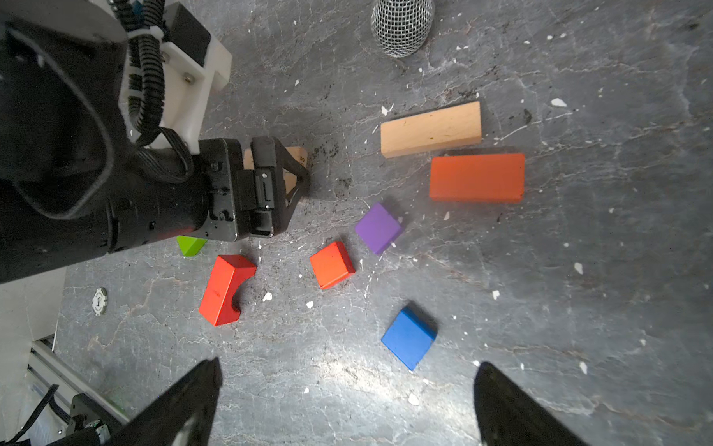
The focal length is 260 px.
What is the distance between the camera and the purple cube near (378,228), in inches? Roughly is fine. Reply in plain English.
The range from the camera to the purple cube near (378,228) is 8 inches.
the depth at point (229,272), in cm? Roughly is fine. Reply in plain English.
Seen from the camera, point (229,272) lies at a depth of 25 centimetres.
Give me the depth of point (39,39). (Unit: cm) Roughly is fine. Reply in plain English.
The depth of point (39,39) is 7 centimetres.
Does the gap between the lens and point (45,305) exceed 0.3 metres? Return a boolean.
true
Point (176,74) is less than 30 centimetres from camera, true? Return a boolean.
true
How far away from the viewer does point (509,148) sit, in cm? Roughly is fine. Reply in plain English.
Point (509,148) sits 20 centimetres from the camera.
